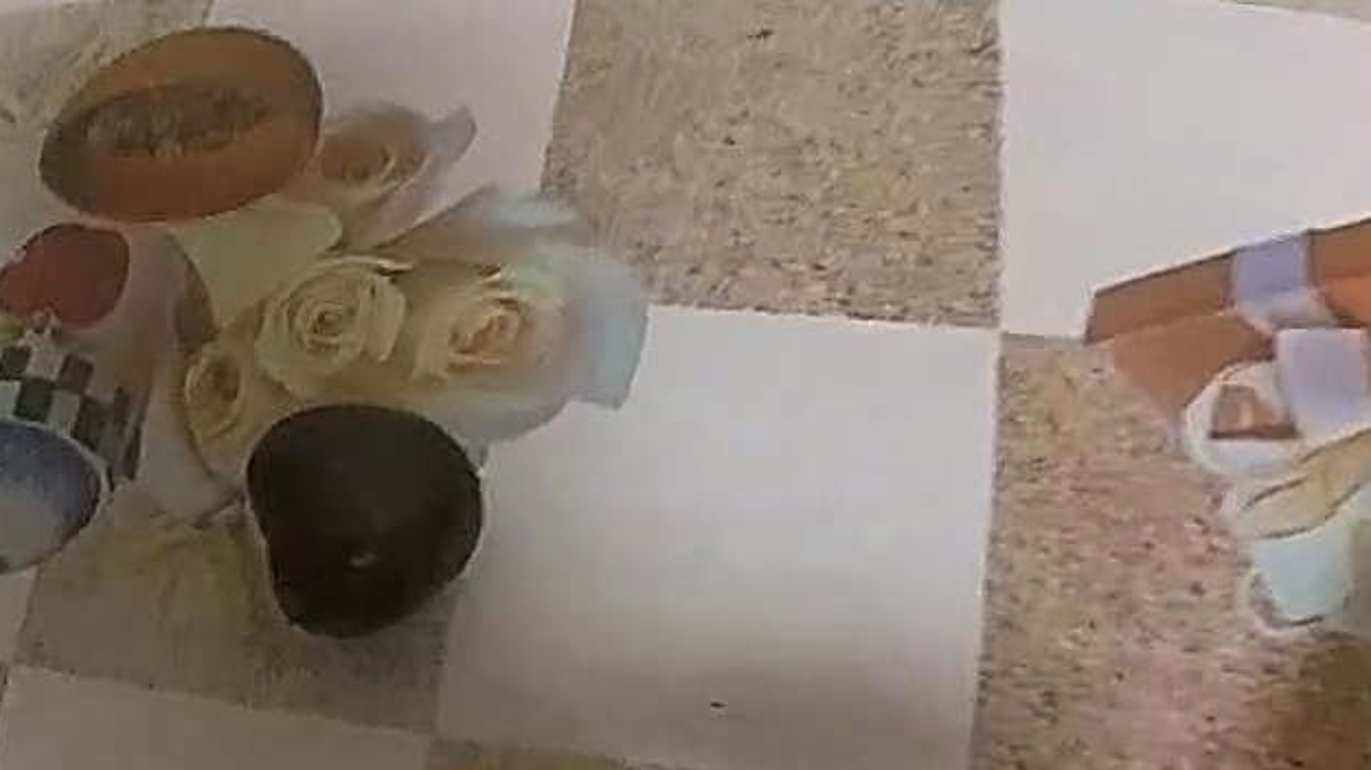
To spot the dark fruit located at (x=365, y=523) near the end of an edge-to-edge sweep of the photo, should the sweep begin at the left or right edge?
right
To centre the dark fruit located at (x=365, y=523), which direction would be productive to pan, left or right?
left
